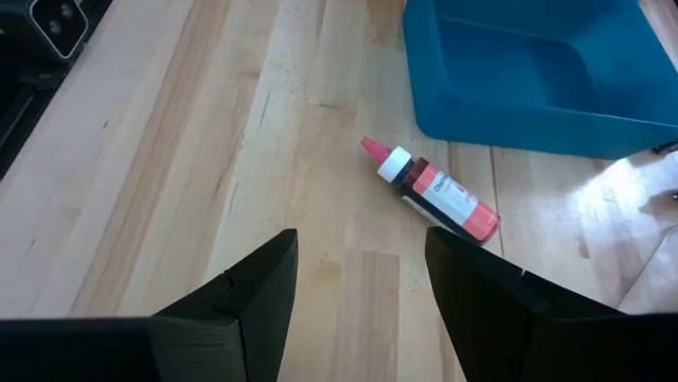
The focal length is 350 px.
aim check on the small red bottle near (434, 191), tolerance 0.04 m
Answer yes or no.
No.

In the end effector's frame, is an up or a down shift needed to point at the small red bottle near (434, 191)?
Down.

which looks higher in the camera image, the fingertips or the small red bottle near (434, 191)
The small red bottle near (434, 191).

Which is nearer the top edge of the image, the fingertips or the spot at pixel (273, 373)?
The fingertips.

